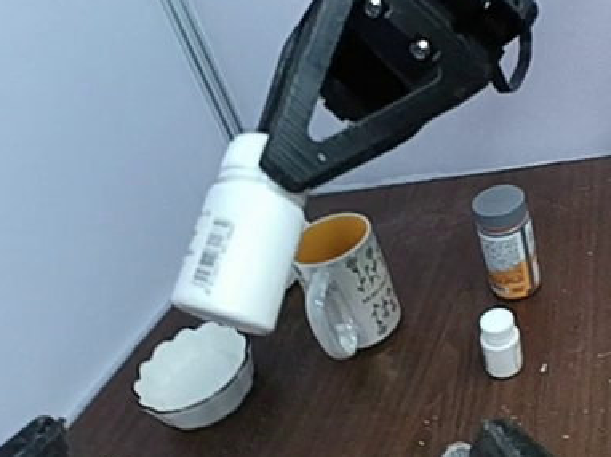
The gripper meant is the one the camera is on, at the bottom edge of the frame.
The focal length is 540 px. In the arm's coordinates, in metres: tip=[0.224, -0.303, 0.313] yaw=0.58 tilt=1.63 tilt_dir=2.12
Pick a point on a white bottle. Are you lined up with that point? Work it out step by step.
White bottle: at (499, 334)
Going straight down, the gripper lands: below the image
Gap right in the image ≈ 0.098 m
Gap up in the image ≈ 0.262 m
Image right, in the arm's axes = (cos(yaw), sin(yaw)) = (cos(0.58), sin(0.58)) = (0.836, 0.548)
Image up, in the arm's axes = (-sin(yaw), cos(yaw)) = (-0.548, 0.836)
Move = gap right × image right + gap up × image up = 0.098 × (0.836, 0.548) + 0.262 × (-0.548, 0.836) = (-0.062, 0.273) m
New position = tip + move = (0.224, -0.303) + (-0.062, 0.273) = (0.162, -0.030) m
Distance to move = √((-0.062)² + 0.273²) = 0.280 m
Lined up (within 0.02 m)? 0.280 ≥ 0.02, so no
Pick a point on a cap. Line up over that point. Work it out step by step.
Cap: at (499, 206)
Going straight down, the gripper lands: below the image
Gap right in the image ≈ 0.150 m
Gap up in the image ≈ 0.360 m
Image right, in the arm's axes = (cos(yaw), sin(yaw)) = (cos(0.58), sin(0.58)) = (0.836, 0.548)
Image up, in the arm's axes = (-sin(yaw), cos(yaw)) = (-0.548, 0.836)
Move = gap right × image right + gap up × image up = 0.150 × (0.836, 0.548) + 0.360 × (-0.548, 0.836) = (-0.072, 0.383) m
New position = tip + move = (0.224, -0.303) + (-0.072, 0.383) = (0.152, 0.080) m
Distance to move = √((-0.072)² + 0.383²) = 0.390 m
Lined up before moving (within 0.02 m)? 0.390 ≥ 0.02, so no
